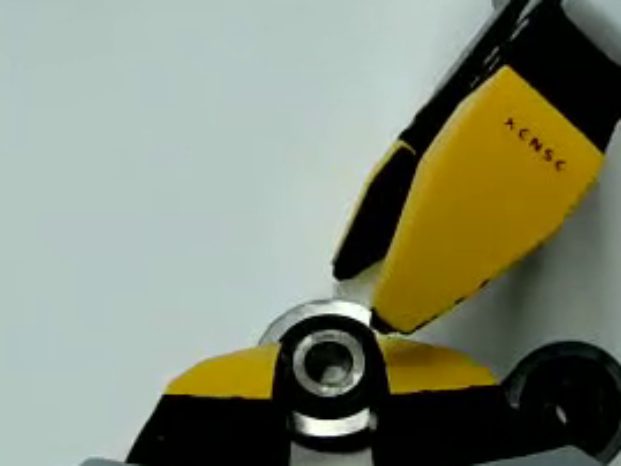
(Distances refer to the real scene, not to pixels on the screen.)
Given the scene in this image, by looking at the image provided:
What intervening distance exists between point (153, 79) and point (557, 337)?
219 mm

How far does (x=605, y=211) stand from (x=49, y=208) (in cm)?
23.0

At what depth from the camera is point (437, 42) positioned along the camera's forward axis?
0.779ft

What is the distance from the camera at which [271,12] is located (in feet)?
0.869

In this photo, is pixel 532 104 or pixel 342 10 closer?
pixel 532 104

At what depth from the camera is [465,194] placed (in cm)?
9.0

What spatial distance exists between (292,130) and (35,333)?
135 mm

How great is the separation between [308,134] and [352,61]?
0.181 ft

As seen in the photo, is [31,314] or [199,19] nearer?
[31,314]

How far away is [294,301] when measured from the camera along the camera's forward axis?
163 mm

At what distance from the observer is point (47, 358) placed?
0.154 m

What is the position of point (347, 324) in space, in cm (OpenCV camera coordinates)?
(1.0, 2.6, 13.6)

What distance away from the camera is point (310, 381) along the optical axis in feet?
0.420

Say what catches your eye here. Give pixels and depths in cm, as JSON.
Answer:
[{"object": "metal wheel", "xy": [326, 372], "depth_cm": 13.6}]

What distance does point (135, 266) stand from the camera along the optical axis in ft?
0.572

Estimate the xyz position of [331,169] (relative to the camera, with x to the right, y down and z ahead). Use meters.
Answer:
(0.008, -0.025, 0.194)

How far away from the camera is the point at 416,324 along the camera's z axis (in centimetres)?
9.8

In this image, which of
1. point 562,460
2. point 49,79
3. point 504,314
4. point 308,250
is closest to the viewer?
point 562,460
